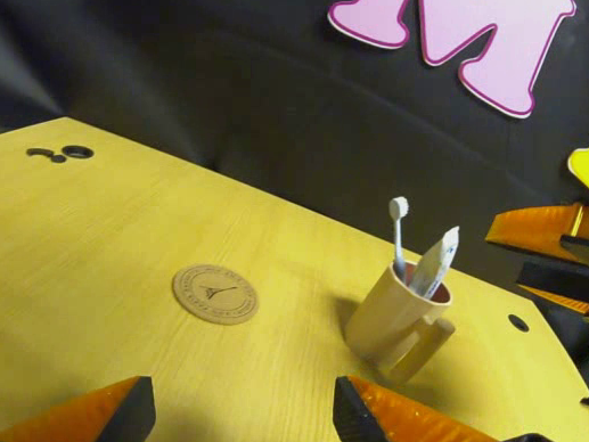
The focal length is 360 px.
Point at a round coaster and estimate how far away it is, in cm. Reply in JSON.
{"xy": [212, 291], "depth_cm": 35.9}
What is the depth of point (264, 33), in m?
0.472
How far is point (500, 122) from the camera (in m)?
0.458
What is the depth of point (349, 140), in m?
0.548
